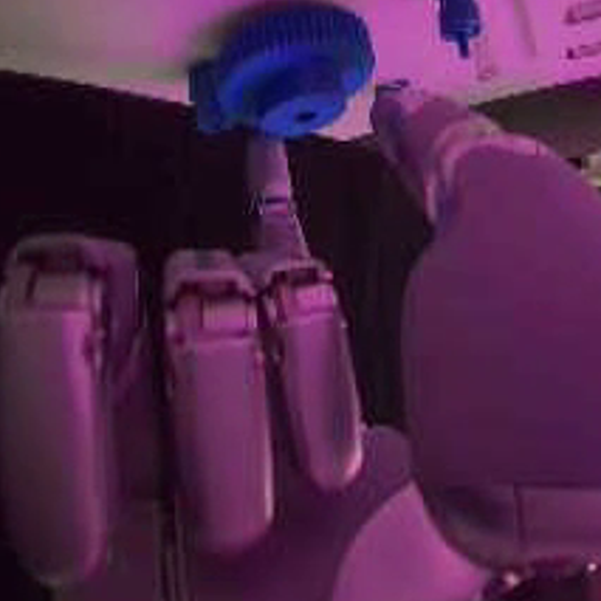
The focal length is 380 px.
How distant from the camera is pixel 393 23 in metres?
0.119

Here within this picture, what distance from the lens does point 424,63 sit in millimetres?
151

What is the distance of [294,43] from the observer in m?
0.104

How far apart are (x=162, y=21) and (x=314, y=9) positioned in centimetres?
5.1

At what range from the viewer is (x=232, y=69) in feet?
0.370

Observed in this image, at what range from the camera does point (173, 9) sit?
0.102 meters

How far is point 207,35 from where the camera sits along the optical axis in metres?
0.120

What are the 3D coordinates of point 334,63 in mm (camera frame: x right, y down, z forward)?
(10, -62, 114)

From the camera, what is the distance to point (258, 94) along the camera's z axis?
12.3 cm

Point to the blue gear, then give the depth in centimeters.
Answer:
[292, 66], 11.3 centimeters

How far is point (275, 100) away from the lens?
0.118 metres

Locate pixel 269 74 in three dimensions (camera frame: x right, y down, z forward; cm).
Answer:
(-1.2, -5.9, 11.6)
